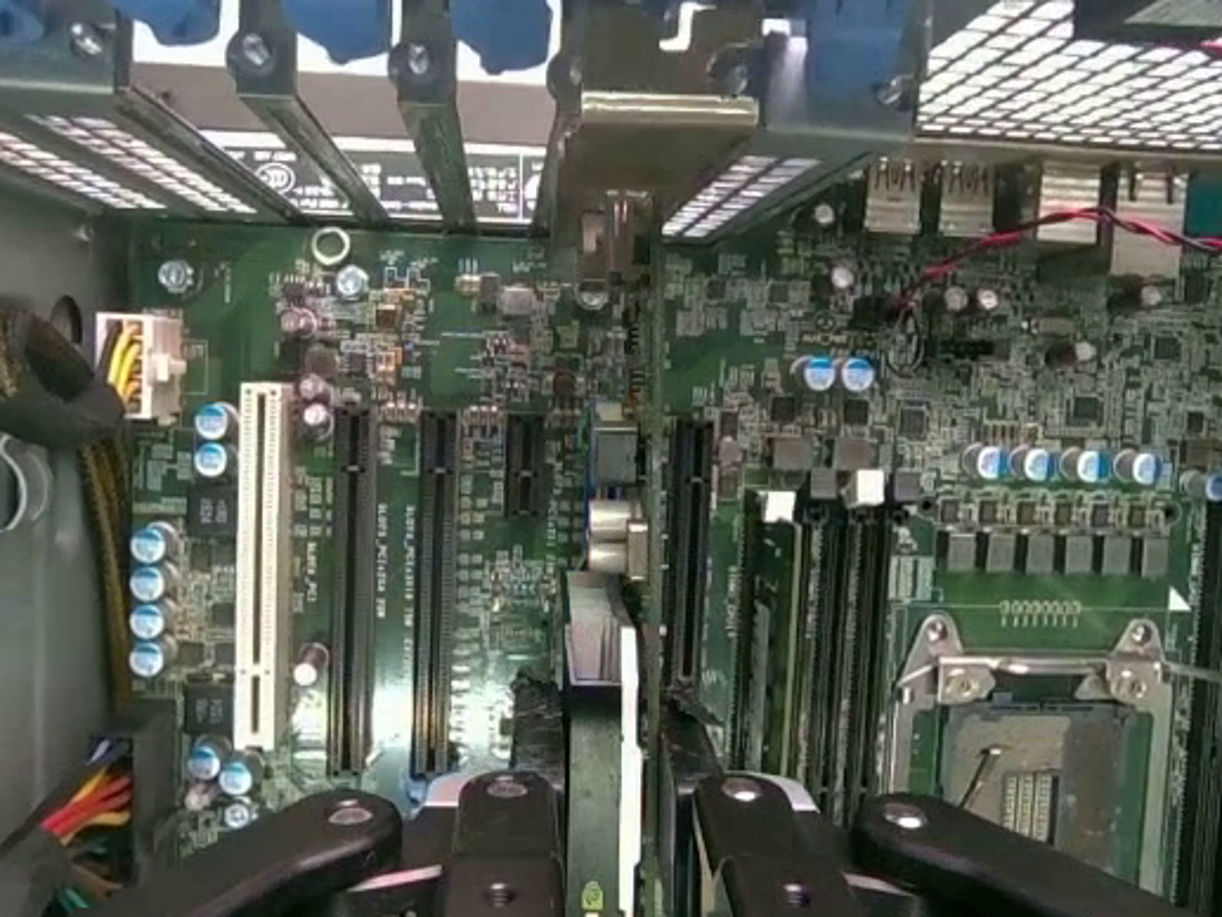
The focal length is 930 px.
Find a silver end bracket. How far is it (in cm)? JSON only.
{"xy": [613, 133], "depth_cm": 12.4}
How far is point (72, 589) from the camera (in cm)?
21.0
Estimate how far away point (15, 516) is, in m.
0.18
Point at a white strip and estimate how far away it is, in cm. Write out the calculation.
Pixel: (254, 561)
Edges: (262, 750), (265, 381)
Apparent size = √((265 − 262)² + (750 − 381)²) = 369 px
True size ≈ 8.6 cm
Distance from the camera = focal length × true size / apparent size = 930 × 8.6 / 369 = 21.7 cm
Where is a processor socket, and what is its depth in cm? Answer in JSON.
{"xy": [1027, 736], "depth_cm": 24.1}
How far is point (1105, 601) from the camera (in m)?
0.24
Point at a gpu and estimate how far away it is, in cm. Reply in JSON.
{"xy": [601, 665], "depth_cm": 13.8}
